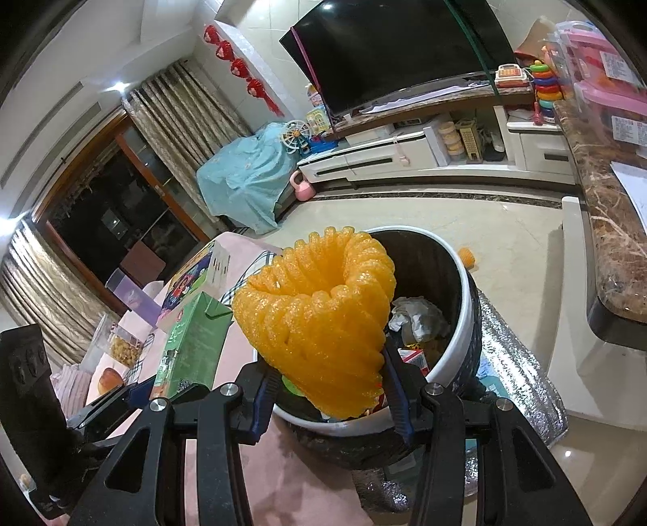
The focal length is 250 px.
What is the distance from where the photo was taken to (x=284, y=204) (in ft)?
6.345

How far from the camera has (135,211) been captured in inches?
103.71

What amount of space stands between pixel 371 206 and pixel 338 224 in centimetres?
21.8

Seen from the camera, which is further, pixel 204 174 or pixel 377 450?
pixel 204 174

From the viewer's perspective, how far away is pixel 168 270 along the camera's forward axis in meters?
3.299

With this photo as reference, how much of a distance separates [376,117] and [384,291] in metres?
1.306

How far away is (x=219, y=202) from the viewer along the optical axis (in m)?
2.077

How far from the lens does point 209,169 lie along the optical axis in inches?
79.99

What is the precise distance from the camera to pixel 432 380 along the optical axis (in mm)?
119

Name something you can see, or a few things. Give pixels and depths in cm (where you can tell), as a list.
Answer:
- orange foam net (320, 323)
- trash bin (465, 323): 13.0 cm

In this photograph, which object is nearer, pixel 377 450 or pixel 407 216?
pixel 377 450

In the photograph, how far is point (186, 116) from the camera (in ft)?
6.246

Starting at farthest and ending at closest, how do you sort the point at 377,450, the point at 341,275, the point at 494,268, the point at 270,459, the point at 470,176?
1. the point at 470,176
2. the point at 494,268
3. the point at 270,459
4. the point at 377,450
5. the point at 341,275

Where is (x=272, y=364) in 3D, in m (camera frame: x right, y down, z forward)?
(-0.021, 0.032, 0.086)

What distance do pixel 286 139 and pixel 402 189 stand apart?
3.277 feet

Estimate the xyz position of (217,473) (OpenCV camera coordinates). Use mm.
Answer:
(-26, 46, 41)

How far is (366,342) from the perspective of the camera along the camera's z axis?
8.0 cm

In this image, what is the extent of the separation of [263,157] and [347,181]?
2.380 ft
